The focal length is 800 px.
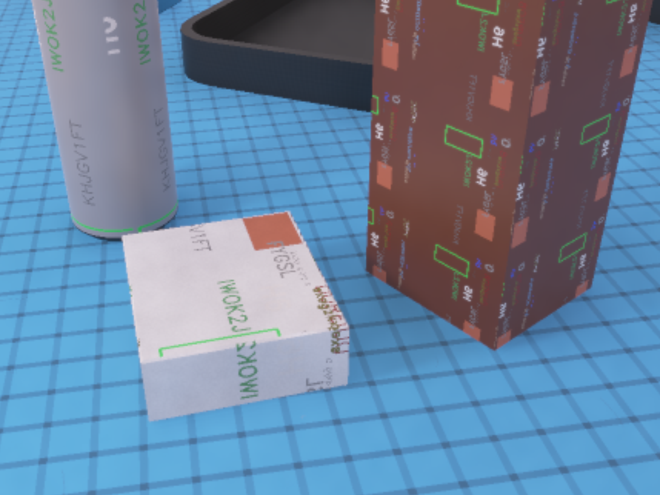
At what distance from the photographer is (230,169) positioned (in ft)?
1.456

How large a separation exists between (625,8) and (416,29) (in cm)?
6.9

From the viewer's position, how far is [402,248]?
1.103ft

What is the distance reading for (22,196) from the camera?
41.8 cm

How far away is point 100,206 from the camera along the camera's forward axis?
366mm

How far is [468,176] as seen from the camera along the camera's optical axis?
0.293 metres

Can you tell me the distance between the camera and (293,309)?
29.2 centimetres

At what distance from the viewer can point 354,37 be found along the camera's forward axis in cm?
62.3

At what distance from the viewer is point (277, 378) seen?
11.36 inches

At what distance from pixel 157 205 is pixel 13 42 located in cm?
34.0

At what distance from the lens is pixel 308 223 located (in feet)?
1.300

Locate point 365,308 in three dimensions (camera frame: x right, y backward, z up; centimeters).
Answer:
(1.5, -34.0, -2.5)

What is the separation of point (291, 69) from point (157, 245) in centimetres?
22.6

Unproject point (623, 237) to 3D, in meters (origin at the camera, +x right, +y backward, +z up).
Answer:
(0.137, -0.388, 0.005)

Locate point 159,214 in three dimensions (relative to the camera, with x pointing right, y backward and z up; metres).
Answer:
(-0.082, -0.380, 0.016)
